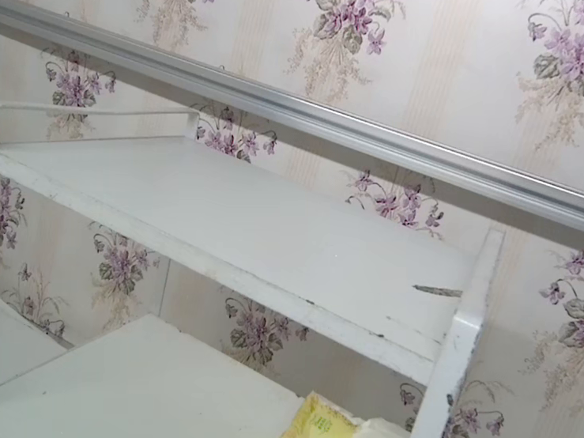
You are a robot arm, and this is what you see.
[request] Depth reading at the white shelf at (228, 213) in cm? Return JSON.
[reply] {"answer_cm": 33.2}
[request] Which is the more faraway one, the point at (61, 421) or the point at (378, 107)? Return JSON.
[reply] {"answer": "point at (378, 107)"}
[request] What is the true 3D distance from the point at (466, 345) to the white shelf at (228, 213) in cm? Return JSON.
[reply] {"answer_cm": 16.9}
